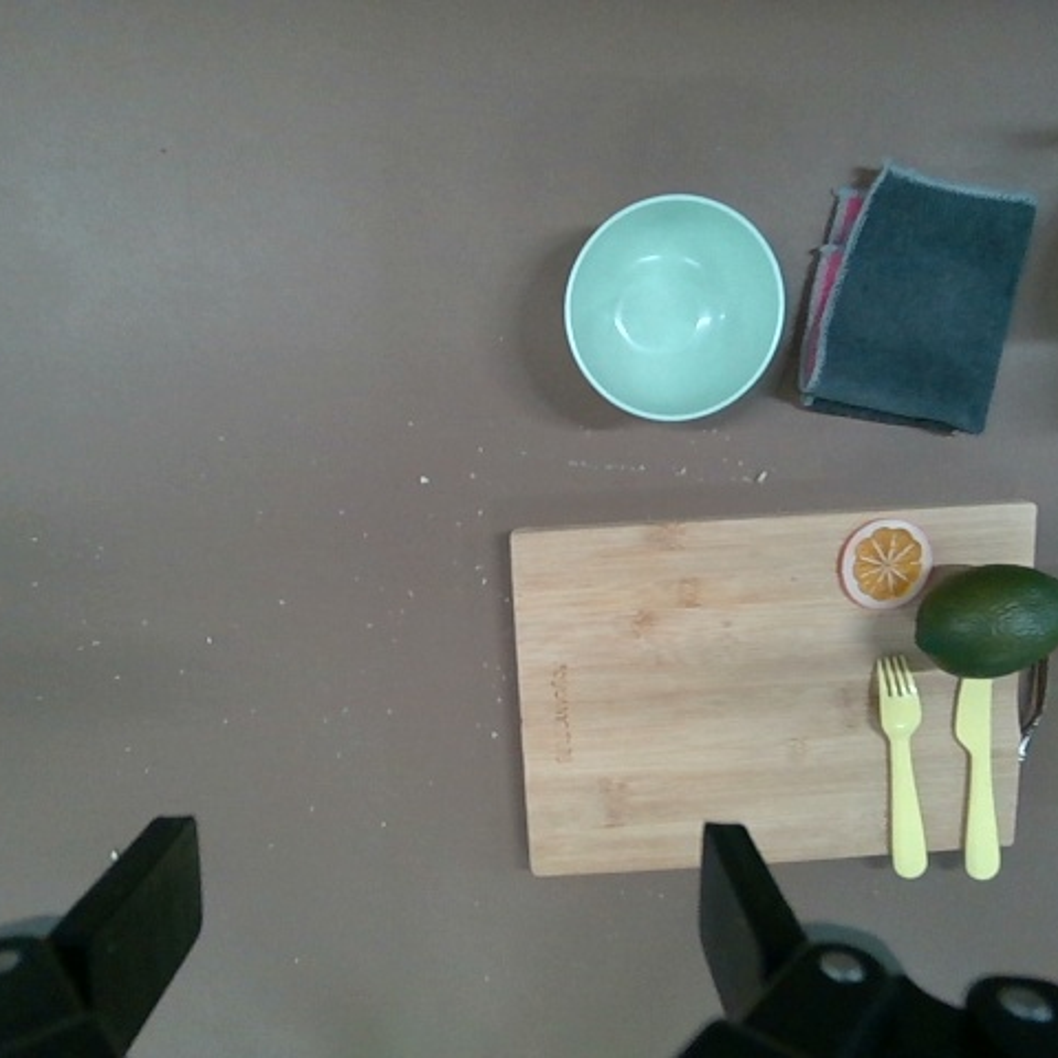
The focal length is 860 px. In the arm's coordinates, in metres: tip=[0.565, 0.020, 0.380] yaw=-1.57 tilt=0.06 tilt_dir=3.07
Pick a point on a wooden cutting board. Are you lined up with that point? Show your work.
Wooden cutting board: at (697, 655)
Where the gripper would land: (494, 523)
Offset right in the picture ≈ 0.128 m
Offset up in the picture ≈ -0.084 m
Picture right, in the arm's axes = (cos(yaw), sin(yaw)) = (cos(-1.57), sin(-1.57)) = (0.001, -1.000)
Picture up, in the arm's axes = (-sin(yaw), cos(yaw)) = (1.000, 0.001)
Move = offset right × picture right + offset up × picture up = 0.128 × (0.001, -1.000) + (-0.084) × (1.000, 0.001) = (-0.084, -0.128) m
Goal = tip + move = (0.565, 0.020) + (-0.084, -0.128) = (0.481, -0.108) m
Length of the move = √((-0.084)² + (-0.128)²) = 0.153 m
Lined up (within 0.02 m)? 0.153 ≥ 0.02, so no
